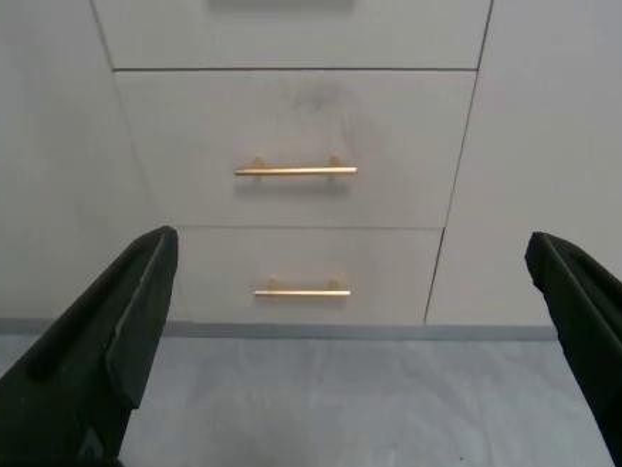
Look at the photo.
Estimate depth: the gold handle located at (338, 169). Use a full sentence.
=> From where the picture was taken, the gold handle located at (338, 169) is about 577 millimeters away.
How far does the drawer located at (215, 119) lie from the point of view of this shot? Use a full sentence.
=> By my estimate, the drawer located at (215, 119) is 547 millimeters from the camera.
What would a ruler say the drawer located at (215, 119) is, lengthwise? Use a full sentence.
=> From one end to the other, the drawer located at (215, 119) is roughly 399 millimeters.
